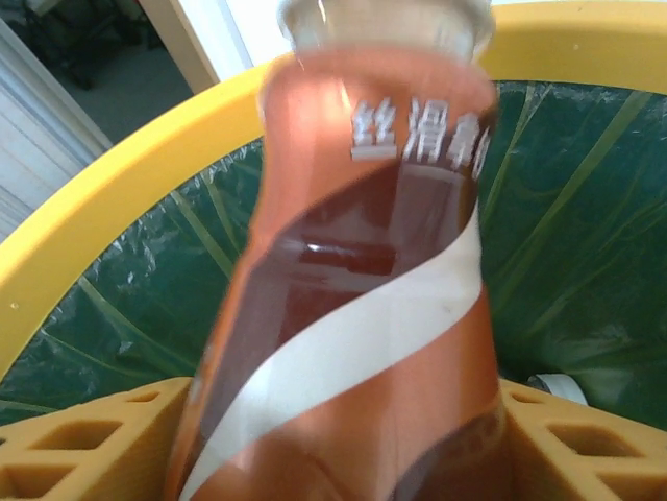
If a printed copy of the photo were rotated by 180 degrees once, where would the bin at (125, 198) be, right or left?
Right.

If the camera panned right, would the bin at (125, 198)'s distance from the centre of the view grow?
Yes.

